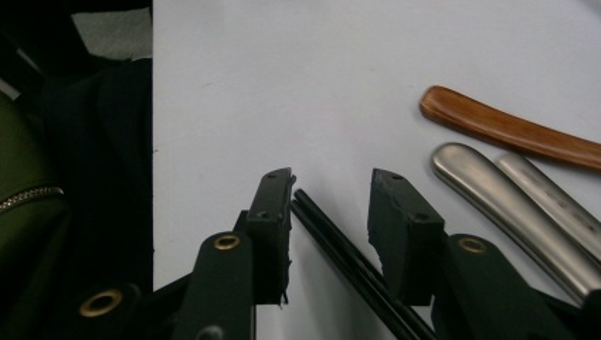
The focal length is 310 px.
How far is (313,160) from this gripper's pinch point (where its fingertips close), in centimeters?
2.7

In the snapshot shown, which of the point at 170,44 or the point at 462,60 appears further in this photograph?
the point at 170,44

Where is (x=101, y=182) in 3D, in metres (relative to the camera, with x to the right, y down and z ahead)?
(-0.158, 0.009, 0.244)

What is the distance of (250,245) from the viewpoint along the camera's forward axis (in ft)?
0.22

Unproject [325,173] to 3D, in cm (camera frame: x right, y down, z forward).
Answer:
(1.1, 0.1, 13.2)

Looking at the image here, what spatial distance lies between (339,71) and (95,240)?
0.20 m

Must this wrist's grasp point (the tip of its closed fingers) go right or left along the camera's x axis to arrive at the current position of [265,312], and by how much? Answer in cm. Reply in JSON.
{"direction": "left", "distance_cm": 2.1}

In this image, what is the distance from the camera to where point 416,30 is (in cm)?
16.6

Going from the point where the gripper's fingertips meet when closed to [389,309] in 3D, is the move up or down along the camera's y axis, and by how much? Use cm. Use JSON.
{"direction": "down", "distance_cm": 3.8}

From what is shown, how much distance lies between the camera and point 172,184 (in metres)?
0.14

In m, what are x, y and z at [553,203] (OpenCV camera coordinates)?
(0.091, 0.011, 0.109)

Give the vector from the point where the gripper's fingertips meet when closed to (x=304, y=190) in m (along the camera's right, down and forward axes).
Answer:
(-0.007, 0.000, 0.017)

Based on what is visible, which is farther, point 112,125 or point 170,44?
point 112,125

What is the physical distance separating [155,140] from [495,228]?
154 millimetres

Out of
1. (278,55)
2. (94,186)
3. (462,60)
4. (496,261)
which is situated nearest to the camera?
(496,261)

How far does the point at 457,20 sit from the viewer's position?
165mm

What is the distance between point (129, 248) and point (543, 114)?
25.7 centimetres

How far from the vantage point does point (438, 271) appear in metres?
0.07

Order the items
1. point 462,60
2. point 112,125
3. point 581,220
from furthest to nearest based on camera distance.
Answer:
point 112,125 > point 462,60 > point 581,220

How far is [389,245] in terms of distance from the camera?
0.08 metres

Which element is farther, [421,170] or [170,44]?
[170,44]

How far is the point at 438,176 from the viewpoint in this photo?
12.2 cm

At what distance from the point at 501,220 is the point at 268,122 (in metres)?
0.10

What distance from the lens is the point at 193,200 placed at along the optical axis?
135 millimetres

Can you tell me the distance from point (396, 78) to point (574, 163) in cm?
7.9

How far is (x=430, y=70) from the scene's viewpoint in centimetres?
15.1

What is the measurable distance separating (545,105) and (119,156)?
11.35 inches
